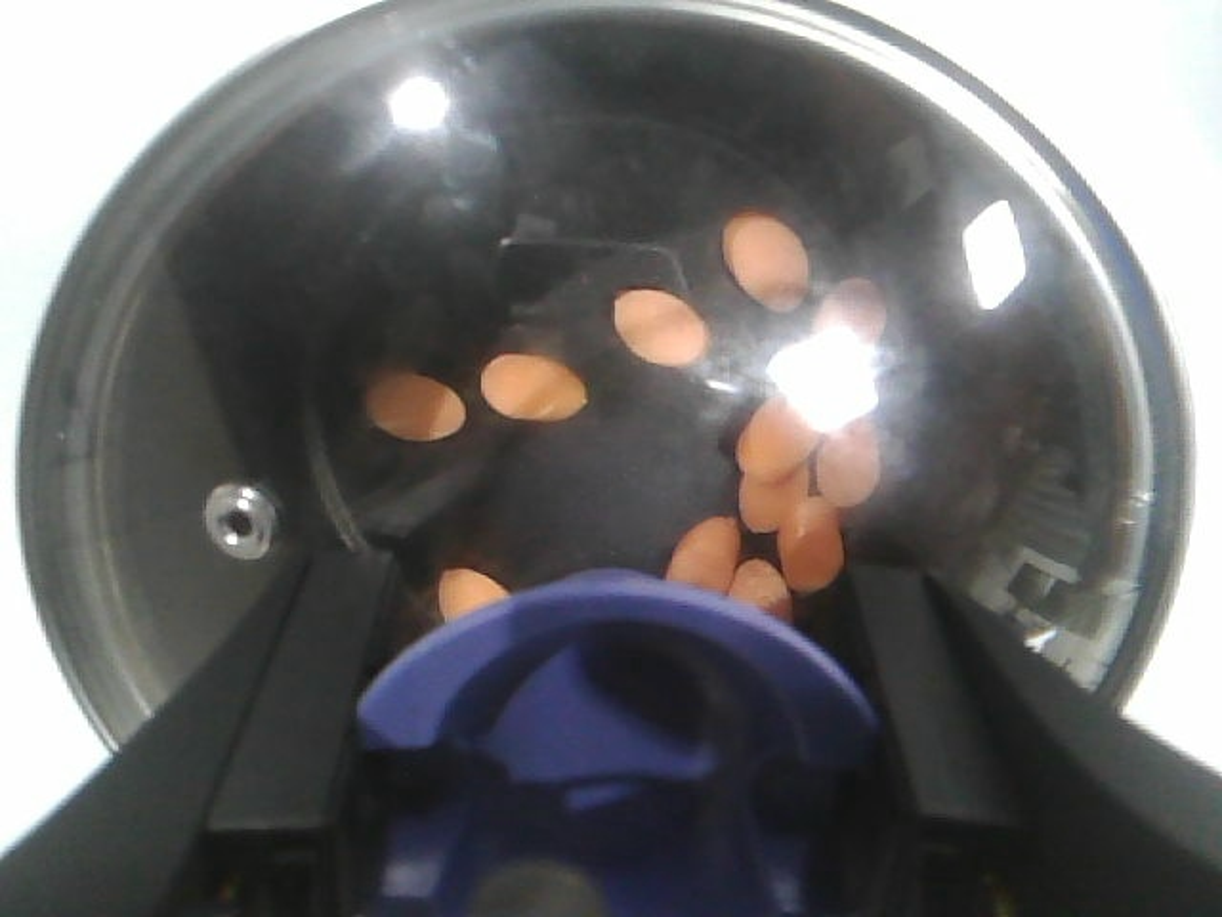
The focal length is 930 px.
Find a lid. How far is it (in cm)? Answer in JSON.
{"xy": [506, 295], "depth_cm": 22.2}
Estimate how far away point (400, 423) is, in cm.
23.0
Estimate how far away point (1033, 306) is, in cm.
17.9
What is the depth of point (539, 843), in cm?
9.7
